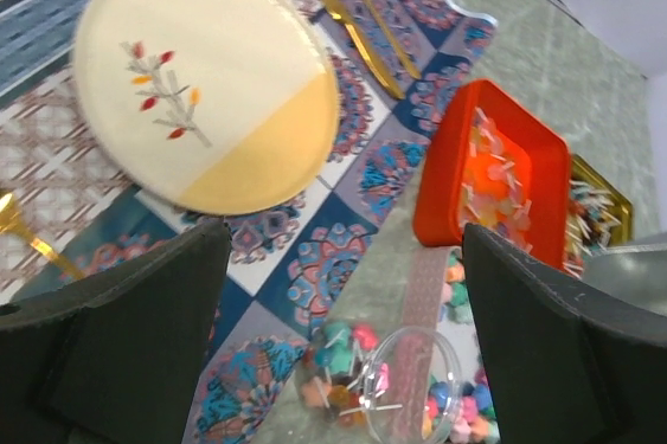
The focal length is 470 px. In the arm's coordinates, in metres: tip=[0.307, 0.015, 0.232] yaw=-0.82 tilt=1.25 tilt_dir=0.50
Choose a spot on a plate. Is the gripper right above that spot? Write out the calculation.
Plate: pixel (205, 81)
Spot straight below the gripper: (165, 275)
Gap right in the picture ≈ 0.008 m
Gap up in the picture ≈ 0.146 m
Picture right, in the arm's axes = (cos(yaw), sin(yaw)) = (cos(-0.82), sin(-0.82)) = (0.682, -0.731)
Picture up, in the arm's axes = (-sin(yaw), cos(yaw)) = (0.731, 0.682)
Move = gap right * picture right + gap up * picture up = 0.008 * (0.682, -0.731) + 0.146 * (0.731, 0.682) = (0.112, 0.094) m
Goal = tip + move = (0.307, 0.015) + (0.112, 0.094) = (0.419, 0.109) m
Distance to move = sqrt(0.112^2 + 0.094^2) = 0.146 m
Lined up (within 0.02 m)? 0.146 >= 0.02, so no
